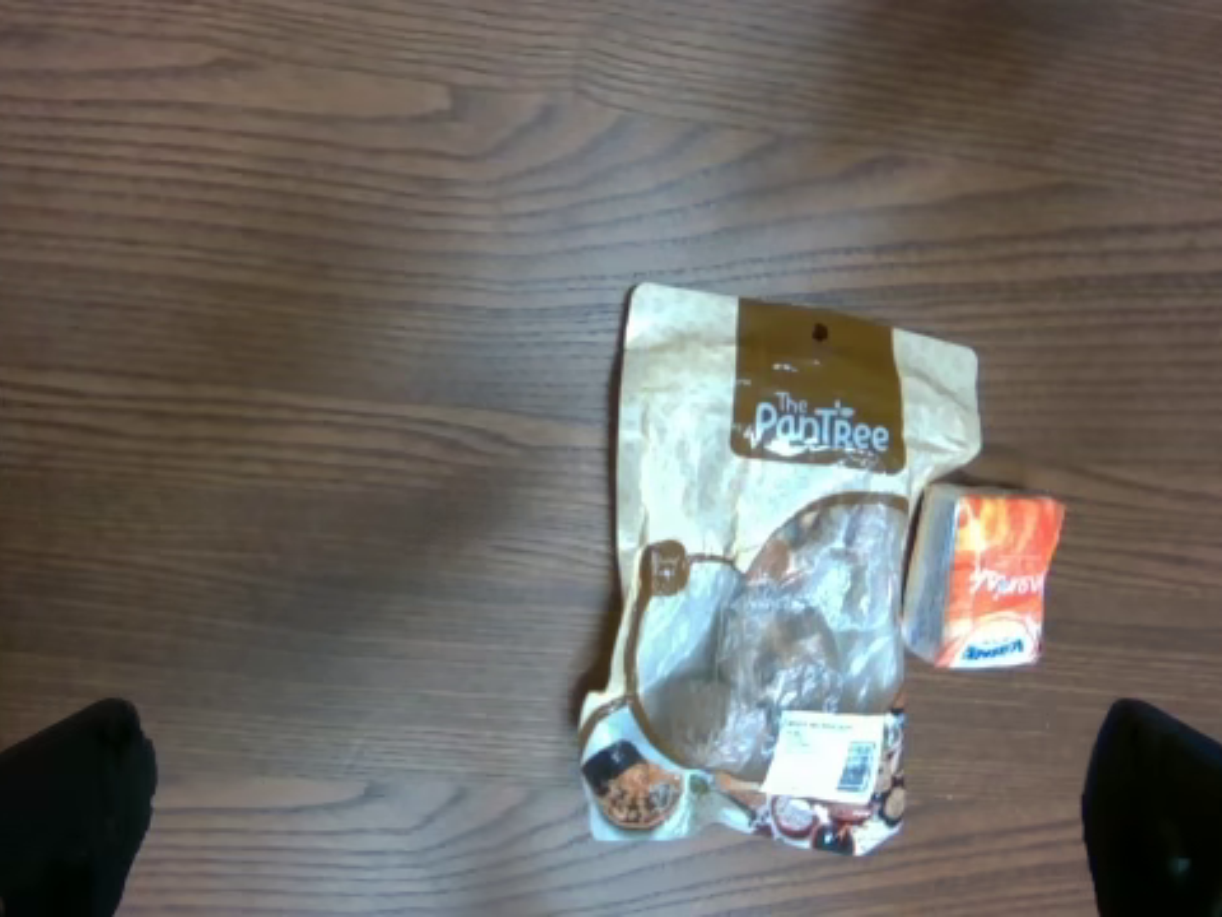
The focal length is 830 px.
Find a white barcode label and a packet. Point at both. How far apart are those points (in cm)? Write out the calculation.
White barcode label: pixel (826, 760), depth ≈ 33.6 cm
Packet: pixel (798, 408), depth ≈ 32.0 cm
Offset in the image plane ≈ 14.3 cm
Depth offset = 33.6 - 32.0 = 1.6 cm
Distance = √(offset in the image plane² + depth offset²) = √(14.3² + 1.6²) = 14.4 cm
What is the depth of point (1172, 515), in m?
0.376
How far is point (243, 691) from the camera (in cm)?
33.8
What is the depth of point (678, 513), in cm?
32.9
